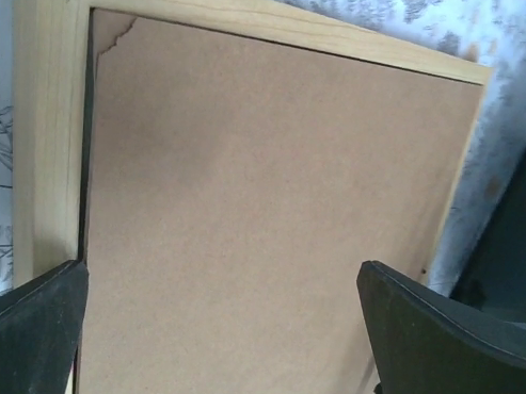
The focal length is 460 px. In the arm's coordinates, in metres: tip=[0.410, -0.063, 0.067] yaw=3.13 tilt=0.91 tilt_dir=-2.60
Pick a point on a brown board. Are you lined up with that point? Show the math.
Brown board: at (276, 150)
Spot straight below the gripper: (139, 221)
Error right in the image ≈ 0.082 m
Error up in the image ≈ 0.010 m
Image right, in the arm's axes = (cos(yaw), sin(yaw)) = (cos(3.13), sin(3.13)) = (-1.000, 0.012)
Image up, in the arm's axes = (-sin(yaw), cos(yaw)) = (-0.012, -1.000)
Move = error right × image right + error up × image up = 0.082 × (-1.000, 0.012) + 0.010 × (-0.012, -1.000) = (-0.082, -0.009) m
New position = tip + move = (0.410, -0.063) + (-0.082, -0.009) = (0.328, -0.072) m
Distance to move = √((-0.082)² + (-0.009)²) = 0.082 m
Lined up (within 0.02 m)? 0.082 ≥ 0.02, so no
